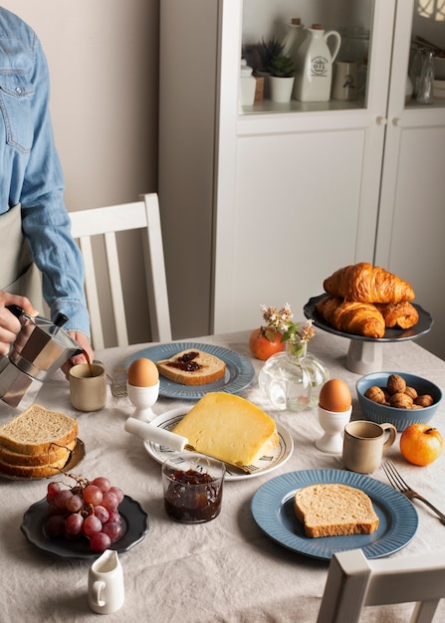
Depth-wise, the croissant at (367, 285) or the spot at (277, 531): which comes first?
spot at (277, 531)

the camera and the cake stand more than 3.1 metres apart? (Y/N)
N.

depth from camera for the spot at (302, 370)
I need it in meters.
2.19

Depth ordering question: the spot at (16, 205) in front of the white plate at (231, 471) relative to the camera? (Y/N)
N.

Which is nearer to the camera, would you say: the dark plate with grapes at (82, 543) or the spot at (56, 23)?
dark plate with grapes at (82, 543)

How far away from the viewer does the blue plate at (324, 547) sit (meters)?
1.82

